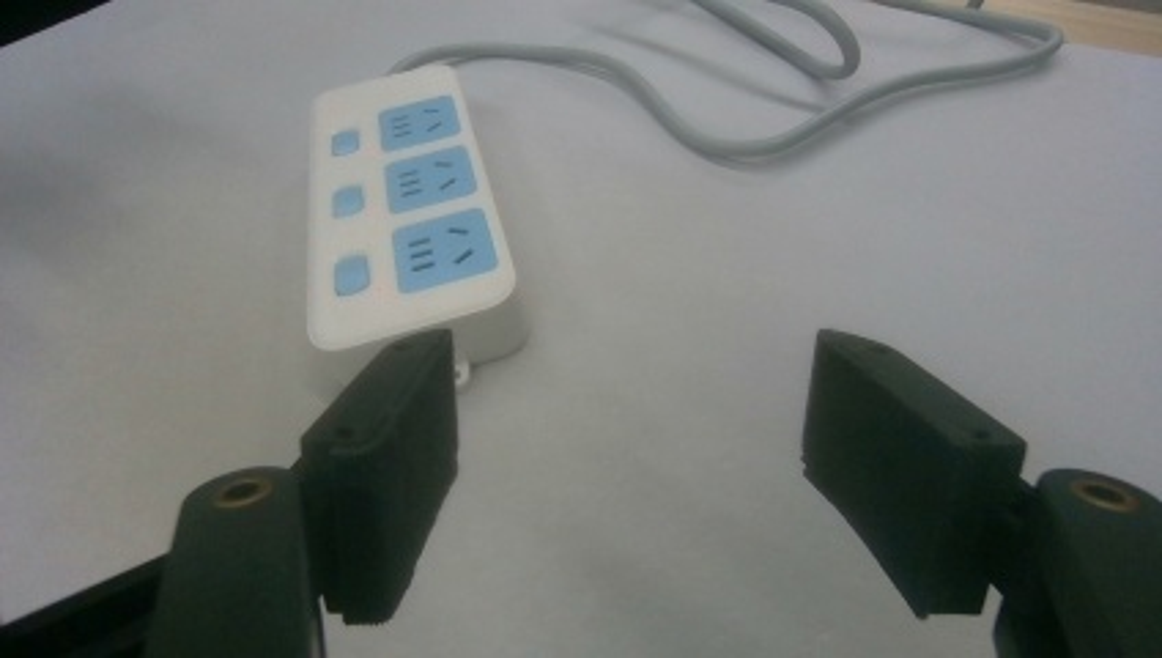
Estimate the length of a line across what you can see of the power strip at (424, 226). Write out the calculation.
Physical span ≈ 7.0 cm
Edge pixels: (309, 256), (495, 209)
Span in the image = √((495 − 309)² + (256 − 209)²) = 192 px
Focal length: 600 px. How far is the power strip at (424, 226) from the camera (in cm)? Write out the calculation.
Depth = focal length × physical span ÷ span in the image = 600 × 7.0 ÷ 192 = 21.9 cm
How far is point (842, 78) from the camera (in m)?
0.30
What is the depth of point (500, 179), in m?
0.28
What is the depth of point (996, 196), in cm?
24.4
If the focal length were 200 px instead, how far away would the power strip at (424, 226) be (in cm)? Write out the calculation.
Depth = focal length × physical span ÷ span in the image = 200 × 7.0 ÷ 192 = 7.3 cm
